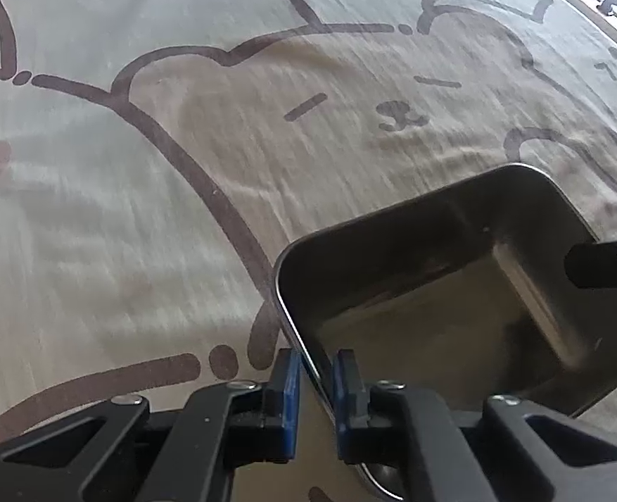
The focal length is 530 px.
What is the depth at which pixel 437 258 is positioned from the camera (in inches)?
8.80

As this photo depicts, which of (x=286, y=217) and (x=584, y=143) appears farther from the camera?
(x=584, y=143)

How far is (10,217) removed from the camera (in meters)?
0.235

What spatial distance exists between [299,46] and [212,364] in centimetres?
23.0

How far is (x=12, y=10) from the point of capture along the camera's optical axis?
327mm

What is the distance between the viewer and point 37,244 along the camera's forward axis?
0.753 feet

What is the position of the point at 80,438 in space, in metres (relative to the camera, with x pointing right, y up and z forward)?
(-0.039, -0.032, 0.080)

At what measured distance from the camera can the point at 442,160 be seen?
0.300m

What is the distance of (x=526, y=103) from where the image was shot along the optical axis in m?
0.352

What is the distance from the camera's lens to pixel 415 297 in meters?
0.221

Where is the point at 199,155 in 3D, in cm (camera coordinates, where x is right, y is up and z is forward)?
(-5.8, 5.1, 27.4)

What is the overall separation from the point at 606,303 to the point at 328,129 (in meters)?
0.184

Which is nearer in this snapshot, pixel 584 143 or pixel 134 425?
pixel 134 425

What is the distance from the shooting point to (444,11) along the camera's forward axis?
1.338 feet

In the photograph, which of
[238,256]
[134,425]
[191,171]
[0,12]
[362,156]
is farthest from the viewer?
[0,12]

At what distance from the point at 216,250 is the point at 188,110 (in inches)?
3.83

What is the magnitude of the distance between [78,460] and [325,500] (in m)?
0.142

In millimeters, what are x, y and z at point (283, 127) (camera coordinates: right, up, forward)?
(-15, 71, 296)

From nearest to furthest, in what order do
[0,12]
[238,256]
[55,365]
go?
1. [55,365]
2. [238,256]
3. [0,12]

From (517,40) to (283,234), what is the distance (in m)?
0.298

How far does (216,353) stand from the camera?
0.711 ft

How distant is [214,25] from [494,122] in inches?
8.07

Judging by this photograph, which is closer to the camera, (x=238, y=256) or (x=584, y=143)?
(x=238, y=256)
